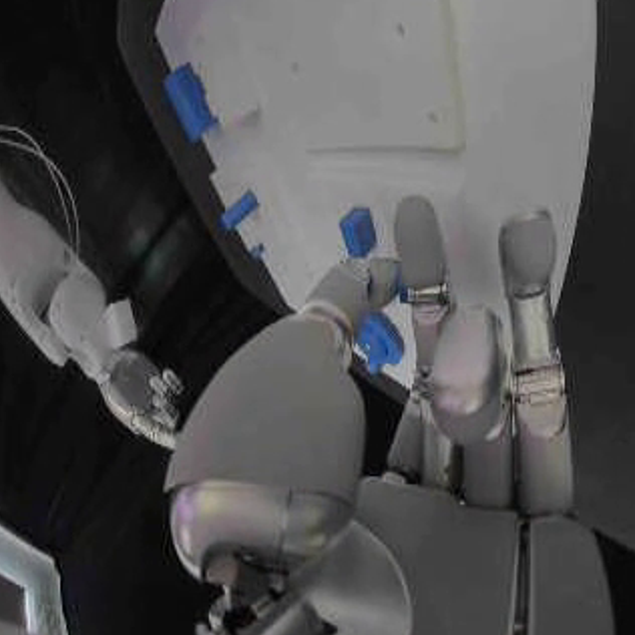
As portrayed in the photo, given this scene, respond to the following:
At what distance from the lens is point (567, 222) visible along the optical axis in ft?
0.243

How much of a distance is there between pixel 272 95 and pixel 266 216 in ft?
0.413

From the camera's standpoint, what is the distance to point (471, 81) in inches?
3.02

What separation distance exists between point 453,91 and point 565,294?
0.096m

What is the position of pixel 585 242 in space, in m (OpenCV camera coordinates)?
(0.112, -0.027, 0.075)

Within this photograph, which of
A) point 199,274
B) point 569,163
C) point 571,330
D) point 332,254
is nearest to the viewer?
point 569,163

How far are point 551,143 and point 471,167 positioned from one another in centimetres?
3.6

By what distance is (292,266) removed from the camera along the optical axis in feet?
1.081

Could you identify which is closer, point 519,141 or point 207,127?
point 519,141

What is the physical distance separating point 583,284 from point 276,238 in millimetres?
285

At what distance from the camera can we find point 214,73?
18.6 centimetres

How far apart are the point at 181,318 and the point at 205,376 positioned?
32.0cm

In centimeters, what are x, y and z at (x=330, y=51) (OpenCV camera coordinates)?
(0.1, -10.2, 10.7)

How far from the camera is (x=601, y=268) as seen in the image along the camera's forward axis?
7.3cm

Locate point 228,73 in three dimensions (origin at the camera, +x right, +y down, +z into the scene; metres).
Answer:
(-0.075, -0.148, 0.175)

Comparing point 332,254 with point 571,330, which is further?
point 332,254

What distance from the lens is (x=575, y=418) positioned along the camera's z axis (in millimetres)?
127

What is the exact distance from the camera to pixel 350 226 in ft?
0.493

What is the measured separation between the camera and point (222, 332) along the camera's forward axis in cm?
132.1

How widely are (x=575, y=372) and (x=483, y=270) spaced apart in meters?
0.083

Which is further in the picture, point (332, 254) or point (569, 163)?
point (332, 254)

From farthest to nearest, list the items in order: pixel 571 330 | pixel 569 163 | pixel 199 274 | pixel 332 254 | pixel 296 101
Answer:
pixel 199 274 → pixel 332 254 → pixel 296 101 → pixel 571 330 → pixel 569 163

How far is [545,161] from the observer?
0.070m
